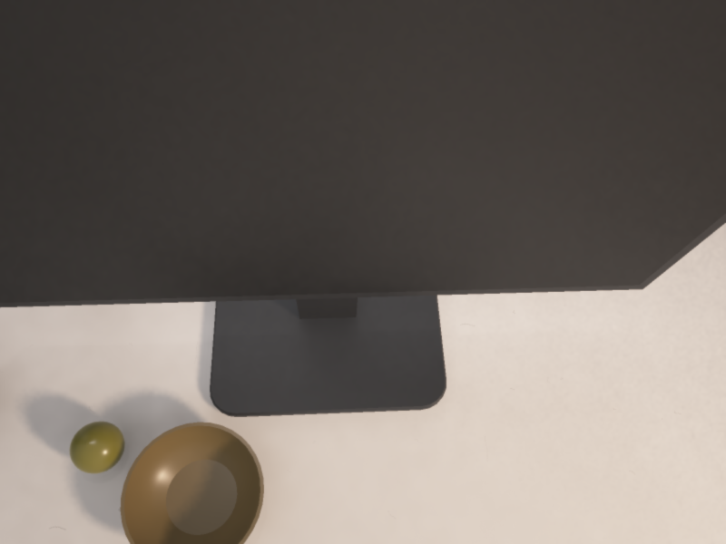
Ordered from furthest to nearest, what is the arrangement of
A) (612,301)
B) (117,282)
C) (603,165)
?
(612,301)
(117,282)
(603,165)

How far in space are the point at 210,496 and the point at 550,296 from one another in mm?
376

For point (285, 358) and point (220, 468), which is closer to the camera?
point (220, 468)

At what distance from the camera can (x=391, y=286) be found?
0.454 meters

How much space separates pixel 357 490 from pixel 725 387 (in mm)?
368

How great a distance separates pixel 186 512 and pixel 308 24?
16.26 inches

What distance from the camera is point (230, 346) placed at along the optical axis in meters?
0.527

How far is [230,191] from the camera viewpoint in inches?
12.60

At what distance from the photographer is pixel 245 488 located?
47.5 centimetres

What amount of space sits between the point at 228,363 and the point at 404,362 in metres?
0.165

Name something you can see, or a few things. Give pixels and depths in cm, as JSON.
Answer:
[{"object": "bowl", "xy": [193, 488], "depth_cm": 47.9}, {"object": "monitor", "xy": [351, 170], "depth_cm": 30.6}, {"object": "ball", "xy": [97, 447], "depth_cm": 45.5}]

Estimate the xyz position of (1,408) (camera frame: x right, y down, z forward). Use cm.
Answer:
(-32.8, 12.4, 50.5)

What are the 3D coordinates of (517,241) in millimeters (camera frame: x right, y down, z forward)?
(109, -21, 393)

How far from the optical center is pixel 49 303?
0.455m

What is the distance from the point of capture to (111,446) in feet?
1.515

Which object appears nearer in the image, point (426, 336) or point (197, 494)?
point (197, 494)

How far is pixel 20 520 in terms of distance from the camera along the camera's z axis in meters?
0.467

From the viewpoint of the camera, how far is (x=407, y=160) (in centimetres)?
30.1
